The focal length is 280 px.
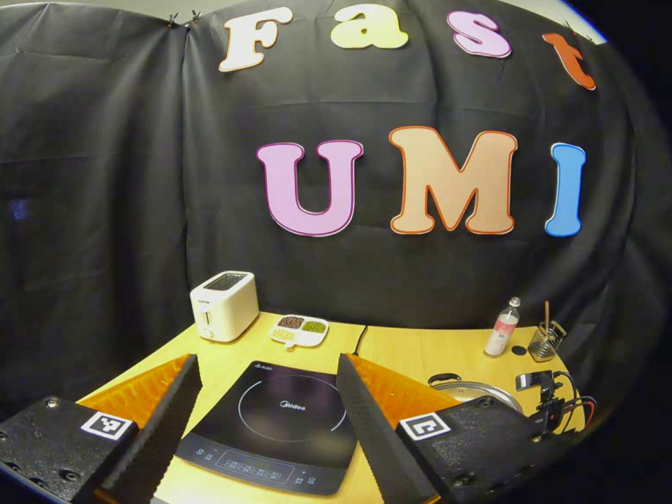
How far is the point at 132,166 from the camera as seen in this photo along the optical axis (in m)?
0.626

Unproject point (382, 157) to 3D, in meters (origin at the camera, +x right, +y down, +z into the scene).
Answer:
(0.126, -0.260, 0.650)

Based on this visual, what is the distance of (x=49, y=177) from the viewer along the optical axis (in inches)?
15.66

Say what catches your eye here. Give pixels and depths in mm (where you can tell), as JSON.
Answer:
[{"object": "cooktop", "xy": [278, 431], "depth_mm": 356}, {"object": "bottle", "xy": [502, 327]}, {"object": "white toaster", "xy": [224, 305], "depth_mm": 605}, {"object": "glass holder", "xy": [546, 341]}]

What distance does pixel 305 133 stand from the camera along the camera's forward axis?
0.663 metres

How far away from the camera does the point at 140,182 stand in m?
0.657

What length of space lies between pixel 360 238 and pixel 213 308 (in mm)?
415

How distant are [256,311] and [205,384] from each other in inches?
12.40

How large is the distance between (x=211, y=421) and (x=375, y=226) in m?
0.607

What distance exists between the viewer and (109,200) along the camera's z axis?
573 millimetres

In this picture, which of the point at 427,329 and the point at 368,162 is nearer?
the point at 368,162

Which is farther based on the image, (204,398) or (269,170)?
(269,170)

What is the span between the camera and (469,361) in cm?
60.8

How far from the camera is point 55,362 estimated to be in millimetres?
425

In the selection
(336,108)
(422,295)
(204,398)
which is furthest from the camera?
(422,295)

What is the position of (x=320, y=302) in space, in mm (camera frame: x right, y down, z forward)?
(-42, 167, 796)

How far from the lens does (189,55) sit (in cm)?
64.7

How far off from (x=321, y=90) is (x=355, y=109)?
0.111 meters
